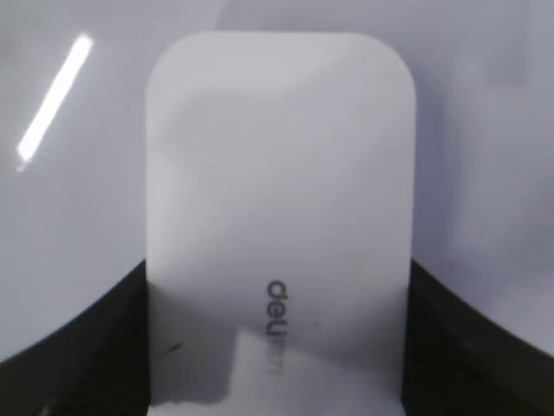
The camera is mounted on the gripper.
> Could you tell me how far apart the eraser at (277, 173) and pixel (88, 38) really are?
0.088 m
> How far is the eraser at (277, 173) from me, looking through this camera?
0.093 m
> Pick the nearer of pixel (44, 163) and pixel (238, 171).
pixel (238, 171)
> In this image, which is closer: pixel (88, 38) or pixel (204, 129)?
pixel (204, 129)
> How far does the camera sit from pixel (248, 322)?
0.096 m
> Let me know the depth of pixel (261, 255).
0.094 m
